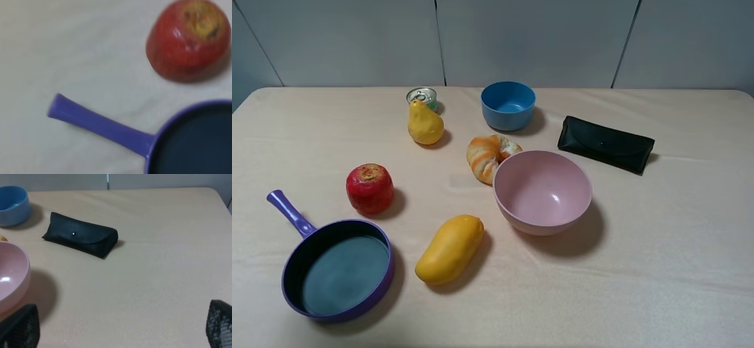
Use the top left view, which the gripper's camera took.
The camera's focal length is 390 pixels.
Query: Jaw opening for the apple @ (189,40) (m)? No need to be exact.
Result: 0.08 m
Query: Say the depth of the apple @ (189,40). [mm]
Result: 336 mm
